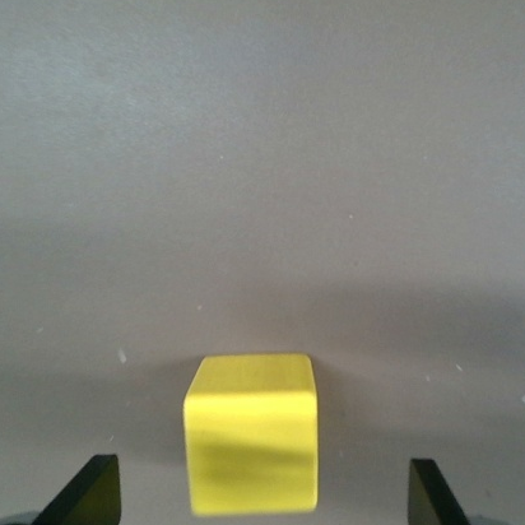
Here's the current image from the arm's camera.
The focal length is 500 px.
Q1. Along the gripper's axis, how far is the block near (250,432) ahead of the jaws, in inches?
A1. 0.8 in.

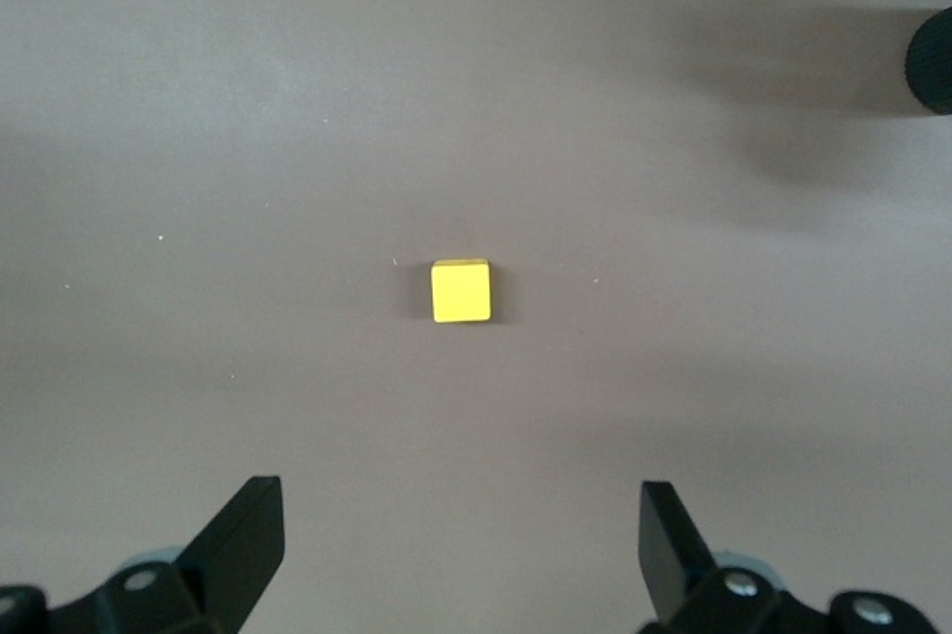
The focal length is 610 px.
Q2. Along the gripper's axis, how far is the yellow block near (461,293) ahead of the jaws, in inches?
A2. 14.6 in.

